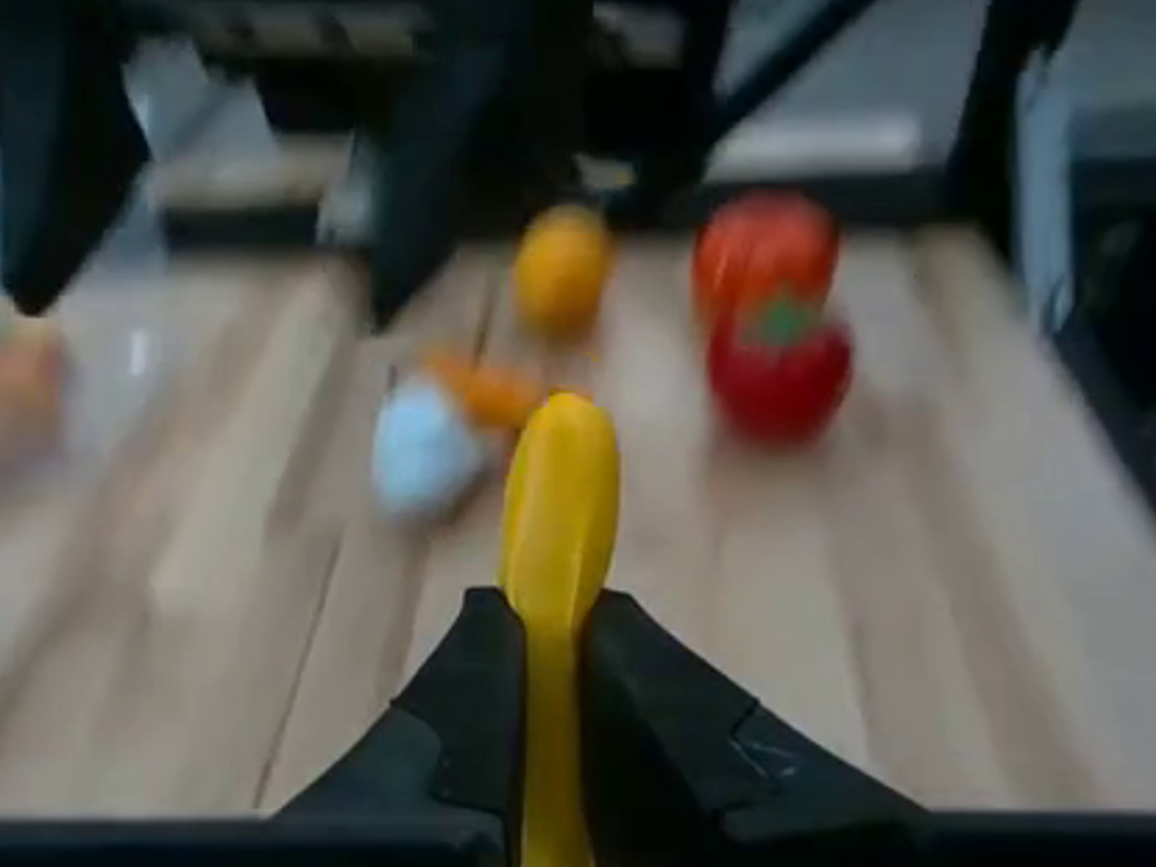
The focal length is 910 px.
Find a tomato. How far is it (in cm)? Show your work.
Pixel: (778, 341)
Opposite edges: (708, 372), (850, 372)
Apparent size = 850 - 708 = 142 px
Real size ≈ 6.4 cm
Depth = focal length × real size / apparent size = 910 × 6.4 / 142 = 41.0 cm
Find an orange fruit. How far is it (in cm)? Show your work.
Pixel: (566, 243)
Opposite edges: (513, 271), (608, 271)
Apparent size = 608 - 513 = 95 px
Real size ≈ 5.5 cm
Depth = focal length × real size / apparent size = 910 × 5.5 / 95 = 52.7 cm
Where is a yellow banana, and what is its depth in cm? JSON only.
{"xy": [561, 503], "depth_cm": 10.0}
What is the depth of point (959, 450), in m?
0.434
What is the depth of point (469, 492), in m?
0.451
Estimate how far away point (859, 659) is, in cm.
35.3
